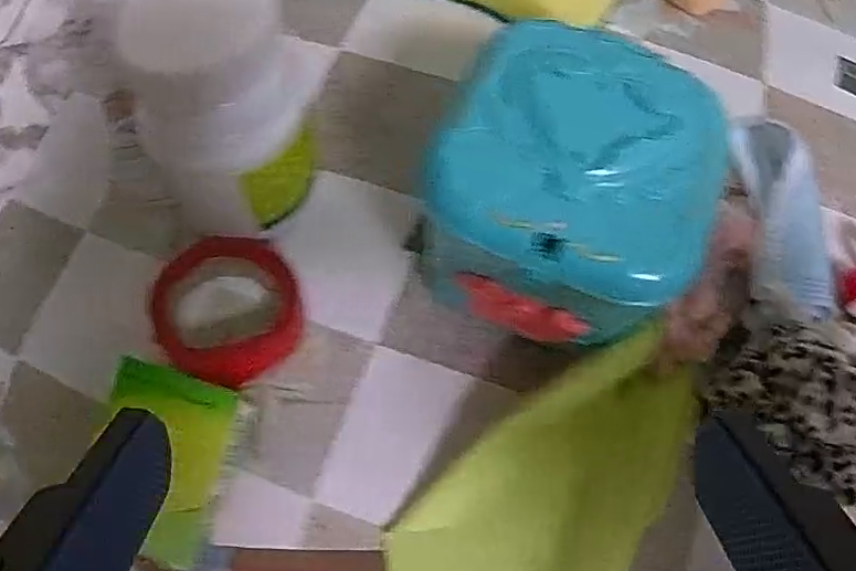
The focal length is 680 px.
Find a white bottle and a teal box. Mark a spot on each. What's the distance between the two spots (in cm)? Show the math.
White bottle: at (221, 101), depth ~ 18.5 cm
Teal box: at (569, 178), depth ~ 17.5 cm
Difference in the image plane ~ 9.9 cm
Depth difference = 18.5 - 17.5 = 1.0 cm
Straight-line distance = sqrt(difference in the image plane**2 + depth difference**2) = sqrt(9.9**2 + 1.0**2) = 10.0 cm
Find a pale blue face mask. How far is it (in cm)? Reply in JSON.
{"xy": [790, 205], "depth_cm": 22.2}
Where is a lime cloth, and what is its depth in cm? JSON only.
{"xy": [541, 531], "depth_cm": 21.0}
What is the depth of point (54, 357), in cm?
23.6
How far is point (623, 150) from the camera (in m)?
0.177
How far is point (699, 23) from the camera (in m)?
0.318
